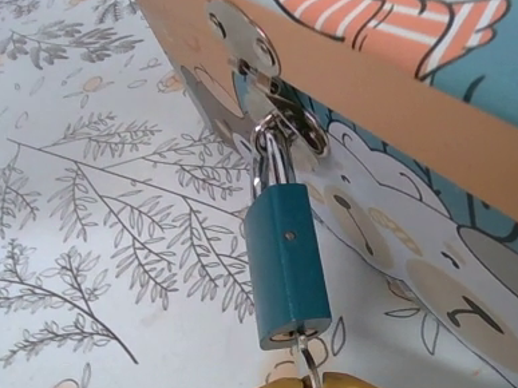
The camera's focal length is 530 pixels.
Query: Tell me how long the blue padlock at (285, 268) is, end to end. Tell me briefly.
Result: From one end to the other, the blue padlock at (285, 268) is roughly 4 cm.
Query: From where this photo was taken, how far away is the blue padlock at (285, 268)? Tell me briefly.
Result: In camera coordinates, the blue padlock at (285, 268) has a depth of 9 cm.
